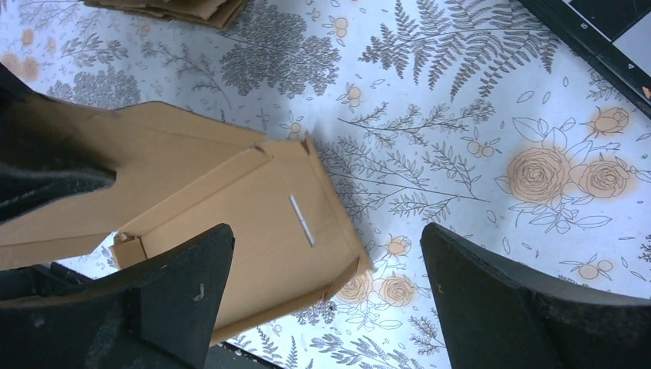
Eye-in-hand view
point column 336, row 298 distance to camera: 11.8 inches
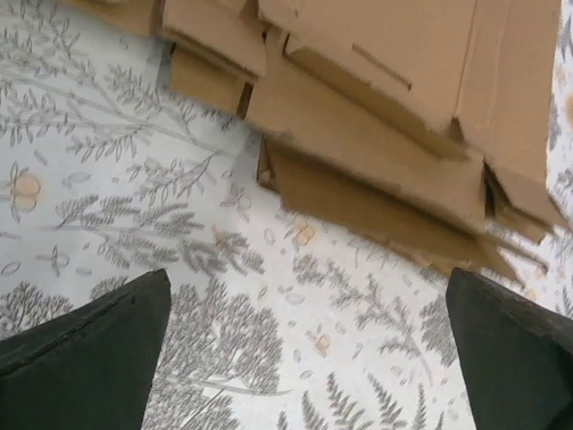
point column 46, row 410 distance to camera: 3.3 inches
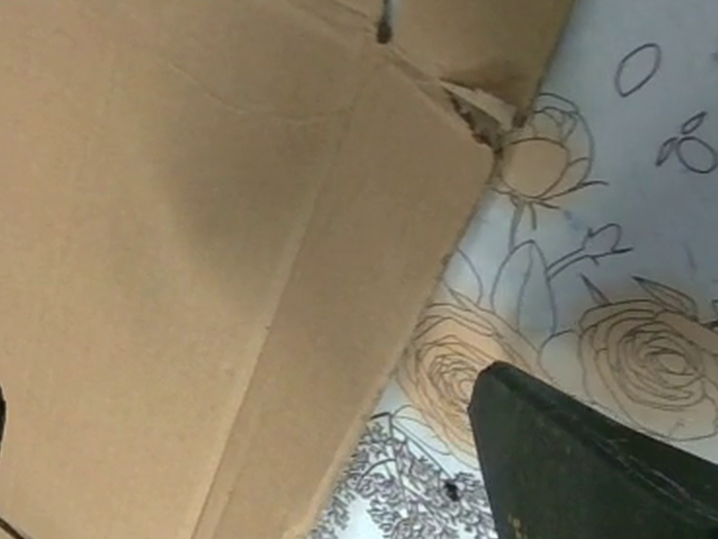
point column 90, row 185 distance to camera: 7.3 inches
